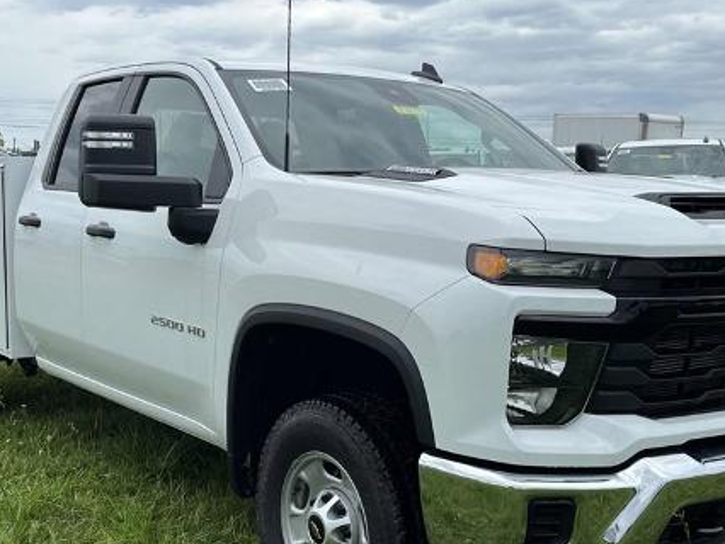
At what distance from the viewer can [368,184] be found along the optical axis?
314cm

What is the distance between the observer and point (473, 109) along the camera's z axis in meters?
4.70

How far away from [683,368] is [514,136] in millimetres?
2118

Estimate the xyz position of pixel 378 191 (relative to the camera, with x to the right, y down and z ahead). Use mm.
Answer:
(47, -233, 2998)

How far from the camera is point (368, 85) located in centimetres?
434

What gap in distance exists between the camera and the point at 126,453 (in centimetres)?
511

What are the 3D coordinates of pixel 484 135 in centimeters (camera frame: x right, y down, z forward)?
(52, -59, 444)

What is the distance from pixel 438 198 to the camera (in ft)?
9.33

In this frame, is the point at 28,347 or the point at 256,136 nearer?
the point at 256,136

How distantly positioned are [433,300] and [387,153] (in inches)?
52.2

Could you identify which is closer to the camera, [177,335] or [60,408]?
[177,335]

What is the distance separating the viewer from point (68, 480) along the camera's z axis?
471 centimetres

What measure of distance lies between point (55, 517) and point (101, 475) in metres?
0.55

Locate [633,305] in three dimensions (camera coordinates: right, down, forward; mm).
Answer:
(681, 83, 2565)

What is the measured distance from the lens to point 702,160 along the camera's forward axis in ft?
47.7

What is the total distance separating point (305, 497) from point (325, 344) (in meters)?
0.50

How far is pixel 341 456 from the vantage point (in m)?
3.01

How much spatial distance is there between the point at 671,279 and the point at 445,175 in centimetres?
96

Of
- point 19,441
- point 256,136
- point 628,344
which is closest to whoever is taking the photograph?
point 628,344

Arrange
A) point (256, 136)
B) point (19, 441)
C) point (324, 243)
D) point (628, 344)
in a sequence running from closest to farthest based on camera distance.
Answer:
1. point (628, 344)
2. point (324, 243)
3. point (256, 136)
4. point (19, 441)

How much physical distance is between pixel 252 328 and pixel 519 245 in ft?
3.59

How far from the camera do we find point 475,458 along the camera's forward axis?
2.61 meters

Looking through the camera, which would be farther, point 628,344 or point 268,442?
point 268,442
